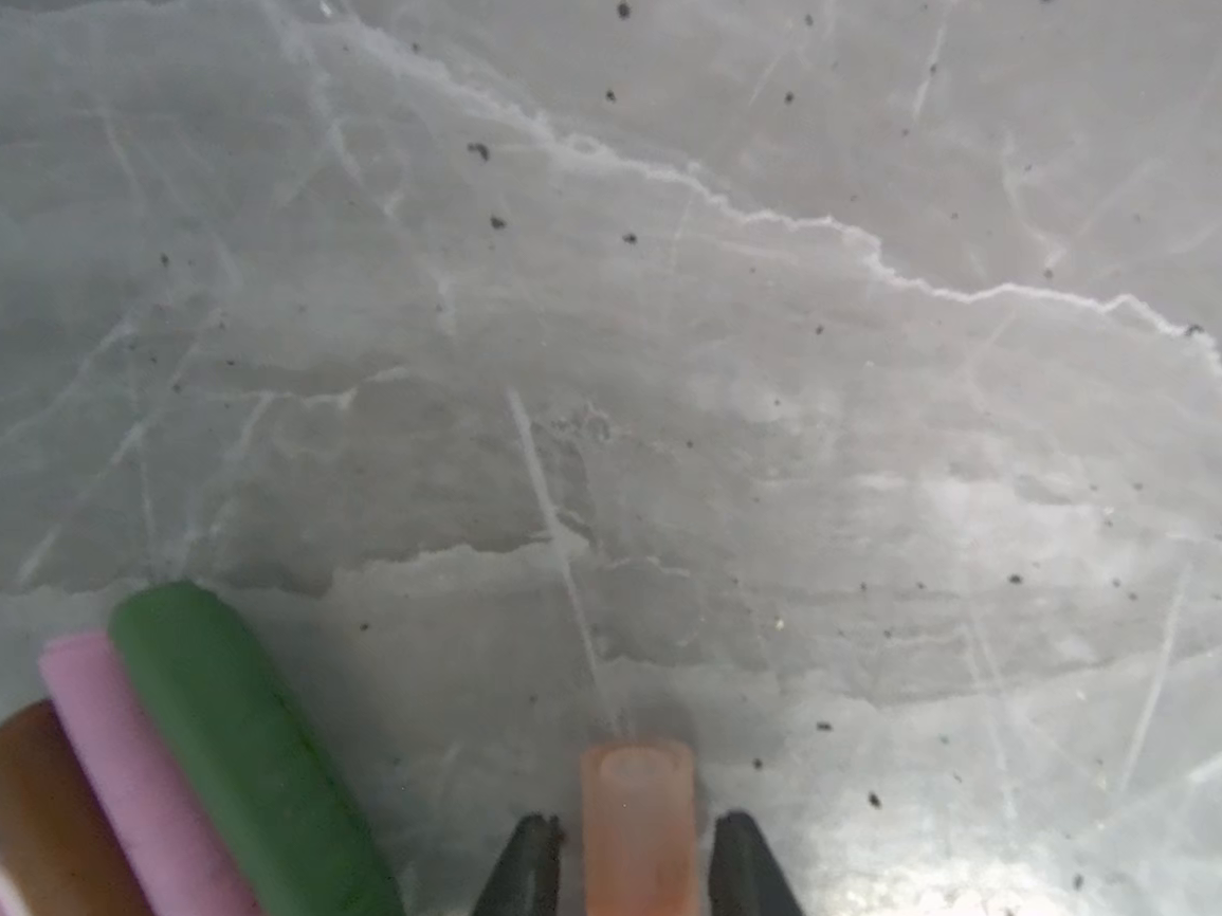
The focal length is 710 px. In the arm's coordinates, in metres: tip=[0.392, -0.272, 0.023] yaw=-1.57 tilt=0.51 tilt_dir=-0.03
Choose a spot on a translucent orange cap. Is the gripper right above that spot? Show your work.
Translucent orange cap: pixel (642, 909)
Where the gripper would land: (634, 863)
Gap right in the picture ≈ 0.001 m
Gap up in the picture ≈ -0.005 m
Picture right, in the arm's axes = (cos(yaw), sin(yaw)) = (cos(-1.57), sin(-1.57)) = (0.001, -1.000)
Picture up, in the arm's axes = (-sin(yaw), cos(yaw)) = (1.000, 0.001)
Move = gap right × picture right + gap up × picture up = 0.001 × (0.001, -1.000) + (-0.005) × (1.000, 0.001) = (-0.005, -0.001) m
New position = tip + move = (0.392, -0.272) + (-0.005, -0.001) = (0.387, -0.273) m
Distance to move = √((-0.005)² + (-0.001)²) = 0.005 m
Lined up (within 0.02 m)? 0.005 < 0.02, so yes
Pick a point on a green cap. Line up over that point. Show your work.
Green cap: pixel (265, 801)
Where the gripper would land: (634, 863)
Gap right in the picture ≈ -0.045 m
Gap up in the picture ≈ 0.010 m
Picture right, in the arm's axes = (cos(yaw), sin(yaw)) = (cos(-1.57), sin(-1.57)) = (0.001, -1.000)
Picture up, in the arm's axes = (-sin(yaw), cos(yaw)) = (1.000, 0.001)
Move = gap right × picture right + gap up × picture up = -0.045 × (0.001, -1.000) + 0.010 × (1.000, 0.001) = (0.010, 0.045) m
New position = tip + move = (0.392, -0.272) + (0.010, 0.045) = (0.402, -0.227) m
Distance to move = √(0.010² + 0.045²) = 0.046 m
Already lined up (within 0.02 m)? 0.046 ≥ 0.02, so no
